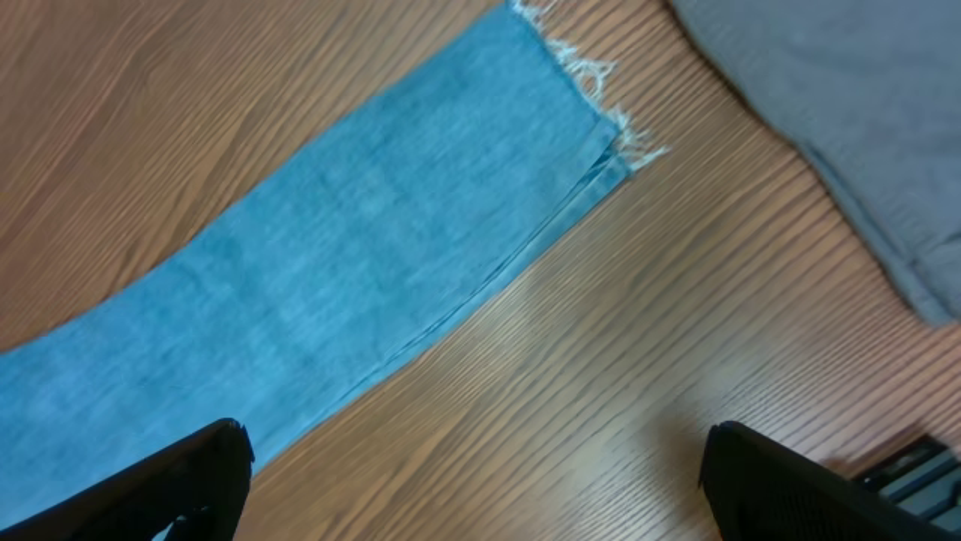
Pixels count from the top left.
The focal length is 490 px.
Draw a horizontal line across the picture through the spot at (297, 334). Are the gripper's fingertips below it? Yes.
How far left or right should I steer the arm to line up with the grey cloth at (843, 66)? Right: 216 millimetres.
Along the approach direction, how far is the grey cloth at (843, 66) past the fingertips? Around 239 millimetres.
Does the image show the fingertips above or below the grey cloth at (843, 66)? Below.
